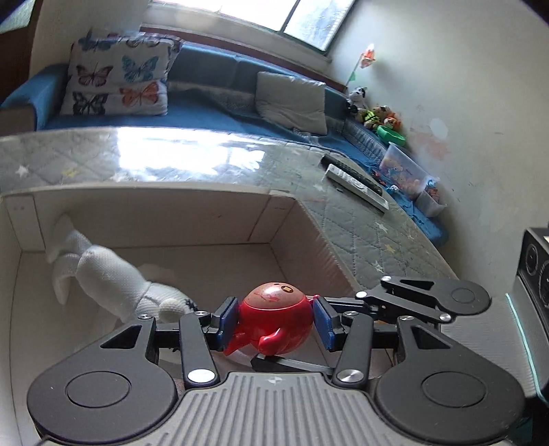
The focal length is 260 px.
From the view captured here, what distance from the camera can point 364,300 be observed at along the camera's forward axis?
0.172m

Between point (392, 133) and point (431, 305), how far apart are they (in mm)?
2091

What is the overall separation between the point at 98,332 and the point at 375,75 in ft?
8.794

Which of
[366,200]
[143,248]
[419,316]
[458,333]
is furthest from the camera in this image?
[366,200]

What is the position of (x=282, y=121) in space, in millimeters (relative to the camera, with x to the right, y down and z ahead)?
(40, -863, 1687)

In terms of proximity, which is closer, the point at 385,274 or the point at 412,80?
the point at 385,274

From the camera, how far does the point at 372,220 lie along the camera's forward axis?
0.469 meters

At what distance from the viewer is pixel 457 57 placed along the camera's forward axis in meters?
1.270

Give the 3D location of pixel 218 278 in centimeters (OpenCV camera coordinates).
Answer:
(-5.5, 3.4, 23.5)

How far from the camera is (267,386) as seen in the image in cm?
5.5

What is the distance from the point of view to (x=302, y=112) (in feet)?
5.781

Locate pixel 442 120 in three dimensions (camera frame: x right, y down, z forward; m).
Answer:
(1.327, -0.976, 1.562)

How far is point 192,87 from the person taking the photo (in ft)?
4.608

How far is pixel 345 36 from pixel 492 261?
265.9 cm

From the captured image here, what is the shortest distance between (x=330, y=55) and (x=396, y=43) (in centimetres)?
86.9

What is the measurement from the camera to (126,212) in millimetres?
184

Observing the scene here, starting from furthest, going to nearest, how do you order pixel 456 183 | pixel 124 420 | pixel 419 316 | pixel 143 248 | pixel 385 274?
pixel 456 183 → pixel 385 274 → pixel 143 248 → pixel 419 316 → pixel 124 420

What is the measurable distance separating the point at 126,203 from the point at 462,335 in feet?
0.831

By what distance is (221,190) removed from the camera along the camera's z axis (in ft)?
0.701

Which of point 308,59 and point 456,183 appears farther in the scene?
point 308,59

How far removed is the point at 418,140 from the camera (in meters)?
1.776

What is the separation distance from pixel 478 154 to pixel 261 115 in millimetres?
1656

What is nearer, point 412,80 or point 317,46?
point 412,80
